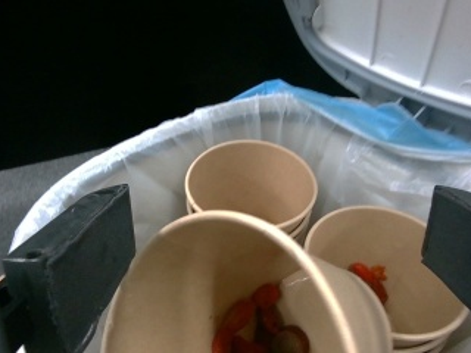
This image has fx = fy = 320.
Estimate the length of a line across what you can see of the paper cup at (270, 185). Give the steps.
True size ≈ 7.4 cm
Edge pixels: (190, 167), (315, 196)
Apparent size = √((315 − 190)² + (196 − 167)²) = 128 px
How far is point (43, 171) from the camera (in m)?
1.232
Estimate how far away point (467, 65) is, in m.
0.151
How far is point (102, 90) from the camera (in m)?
0.828
